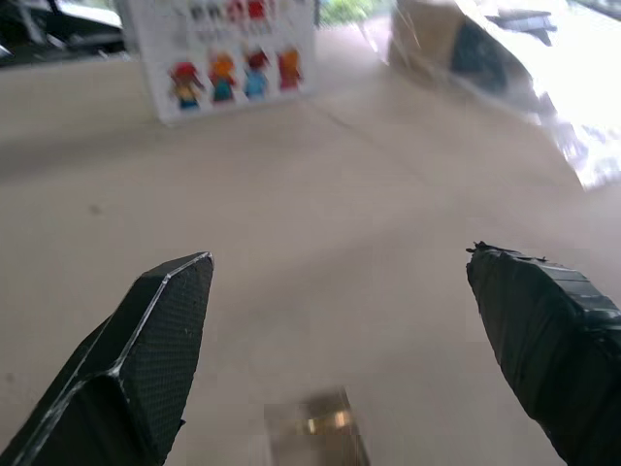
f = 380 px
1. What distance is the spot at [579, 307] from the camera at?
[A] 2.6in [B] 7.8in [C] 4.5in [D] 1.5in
A
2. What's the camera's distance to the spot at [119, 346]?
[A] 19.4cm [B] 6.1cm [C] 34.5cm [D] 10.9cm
B
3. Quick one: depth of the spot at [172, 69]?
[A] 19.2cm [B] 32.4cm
B
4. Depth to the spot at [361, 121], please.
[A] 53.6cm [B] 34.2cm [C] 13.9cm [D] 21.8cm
B
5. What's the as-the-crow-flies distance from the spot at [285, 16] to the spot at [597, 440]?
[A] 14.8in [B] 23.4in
A
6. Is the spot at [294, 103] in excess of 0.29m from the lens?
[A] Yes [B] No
A
